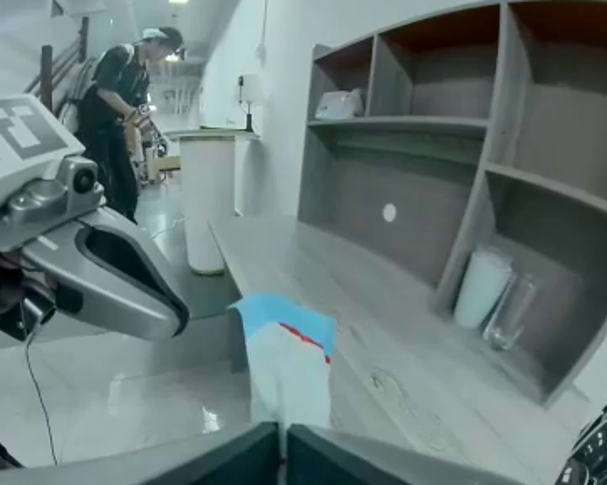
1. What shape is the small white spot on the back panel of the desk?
Round
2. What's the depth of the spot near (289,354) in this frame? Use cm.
Approximately 11.3 centimeters.
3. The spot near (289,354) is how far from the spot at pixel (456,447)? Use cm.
Estimated: 25.1 centimeters.
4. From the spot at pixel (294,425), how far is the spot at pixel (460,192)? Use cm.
That's roughly 59.0 centimeters.
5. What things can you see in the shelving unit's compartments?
A white object, a white cup-like container and a clear container
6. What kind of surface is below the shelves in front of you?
A grey wood-grain desktop
